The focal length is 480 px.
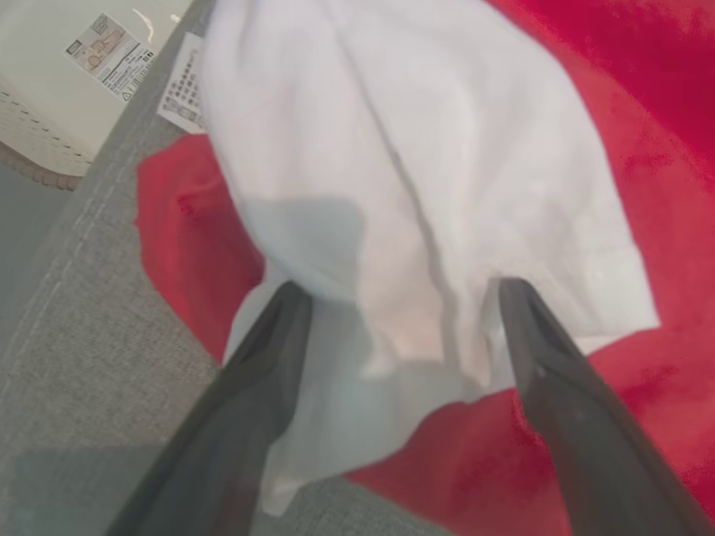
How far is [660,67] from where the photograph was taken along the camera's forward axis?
113 millimetres

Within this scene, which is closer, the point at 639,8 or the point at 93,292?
the point at 639,8

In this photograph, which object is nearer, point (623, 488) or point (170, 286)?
point (623, 488)

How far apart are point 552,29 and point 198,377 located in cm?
13.2

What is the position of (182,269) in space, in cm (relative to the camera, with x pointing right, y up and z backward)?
(-4.6, 0.0, -13.3)

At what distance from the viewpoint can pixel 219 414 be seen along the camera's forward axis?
75 mm

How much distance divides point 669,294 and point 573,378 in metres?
0.07

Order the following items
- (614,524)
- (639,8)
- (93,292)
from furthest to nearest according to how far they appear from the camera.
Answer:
(93,292) > (639,8) > (614,524)

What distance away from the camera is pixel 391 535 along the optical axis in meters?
0.13

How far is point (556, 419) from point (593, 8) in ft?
0.34

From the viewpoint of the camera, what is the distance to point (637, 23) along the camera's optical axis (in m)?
0.11

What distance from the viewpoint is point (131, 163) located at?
0.466 feet

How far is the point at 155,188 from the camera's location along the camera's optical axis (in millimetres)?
136

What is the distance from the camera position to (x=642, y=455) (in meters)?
0.06

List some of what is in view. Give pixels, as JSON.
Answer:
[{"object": "small printed label", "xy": [185, 86]}]

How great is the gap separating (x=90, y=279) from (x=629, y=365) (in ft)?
0.48

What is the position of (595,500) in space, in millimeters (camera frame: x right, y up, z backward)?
(32, -31, -60)

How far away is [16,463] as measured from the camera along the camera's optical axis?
145 millimetres
